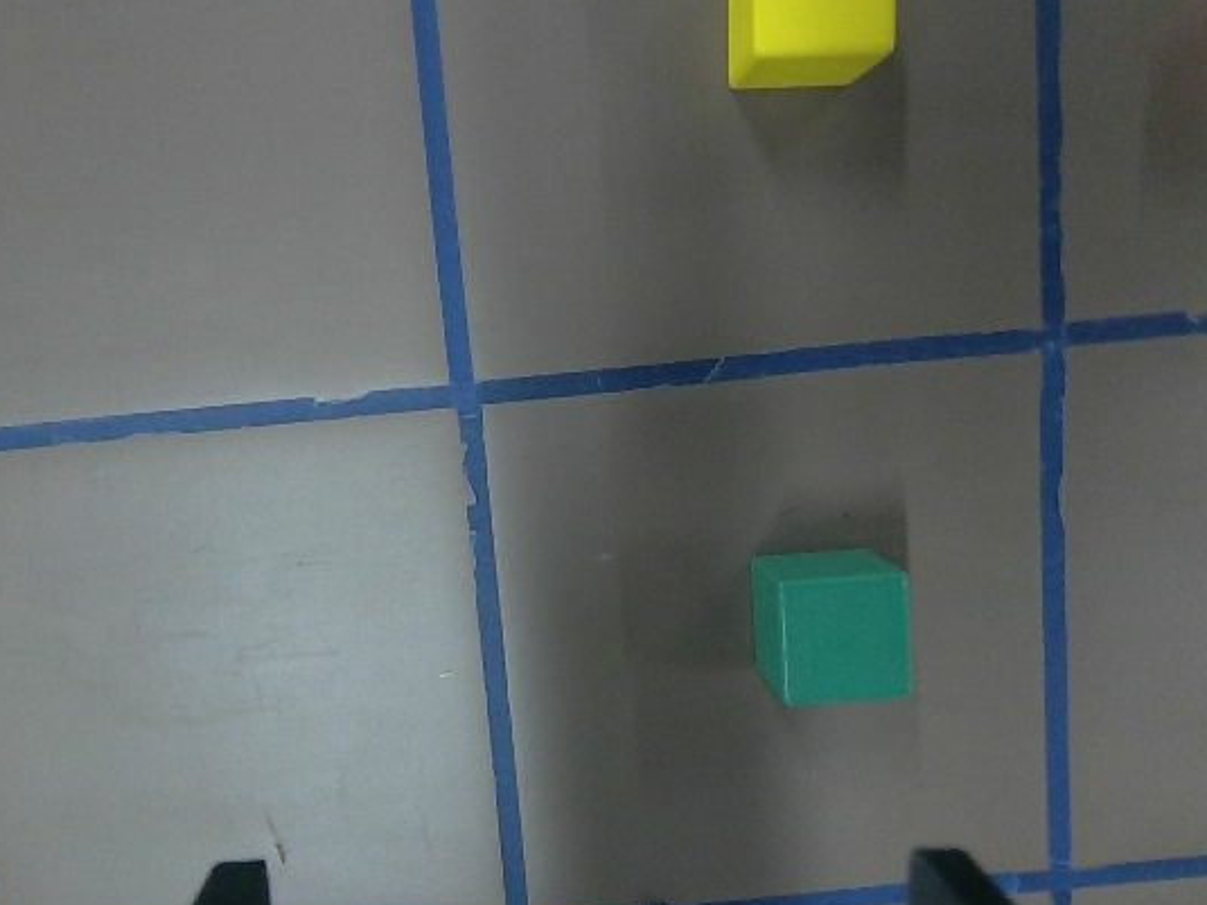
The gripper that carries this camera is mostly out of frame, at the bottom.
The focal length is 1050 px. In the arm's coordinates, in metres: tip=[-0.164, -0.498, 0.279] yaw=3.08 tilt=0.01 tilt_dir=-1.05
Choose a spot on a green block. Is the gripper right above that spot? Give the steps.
Green block: at (833, 628)
Where the gripper would land: (539, 569)
Error right in the image ≈ 0.110 m
Error up in the image ≈ -0.015 m
Image right, in the arm's axes = (cos(yaw), sin(yaw)) = (cos(3.08), sin(3.08)) = (-0.998, 0.062)
Image up, in the arm's axes = (-sin(yaw), cos(yaw)) = (-0.062, -0.998)
Move = error right × image right + error up × image up = 0.110 × (-0.998, 0.062) + (-0.015) × (-0.062, -0.998) = (-0.109, 0.022) m
Target = tip + move = (-0.164, -0.498) + (-0.109, 0.022) = (-0.273, -0.476) m
Length of the move = √((-0.109)² + 0.022²) = 0.111 m
Lined up (within 0.02 m)? 0.111 ≥ 0.02, so no
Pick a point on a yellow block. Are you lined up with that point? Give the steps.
Yellow block: at (808, 16)
Where the gripper would land: (539, 569)
Error right in the image ≈ 0.096 m
Error up in the image ≈ 0.204 m
Image right, in the arm's axes = (cos(yaw), sin(yaw)) = (cos(3.08), sin(3.08)) = (-0.998, 0.062)
Image up, in the arm's axes = (-sin(yaw), cos(yaw)) = (-0.062, -0.998)
Move = error right × image right + error up × image up = 0.096 × (-0.998, 0.062) + 0.204 × (-0.062, -0.998) = (-0.108, -0.198) m
Target = tip + move = (-0.164, -0.498) + (-0.108, -0.198) = (-0.272, -0.696) m
Length of the move = √((-0.108)² + (-0.198)²) = 0.226 m
Lined up (within 0.02 m)? 0.226 ≥ 0.02, so no
